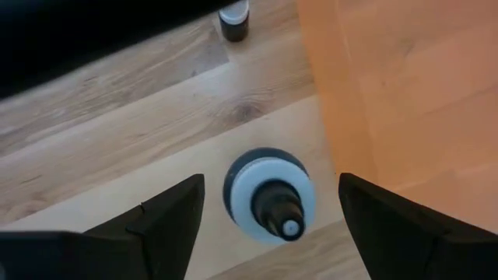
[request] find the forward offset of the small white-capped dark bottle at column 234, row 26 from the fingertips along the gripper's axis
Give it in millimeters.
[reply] approx. 69 mm
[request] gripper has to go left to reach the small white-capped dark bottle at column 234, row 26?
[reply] yep
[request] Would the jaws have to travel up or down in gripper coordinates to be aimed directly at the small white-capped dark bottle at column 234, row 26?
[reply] up
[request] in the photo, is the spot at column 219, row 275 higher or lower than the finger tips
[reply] lower
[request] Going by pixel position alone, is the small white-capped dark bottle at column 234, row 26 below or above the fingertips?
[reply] above
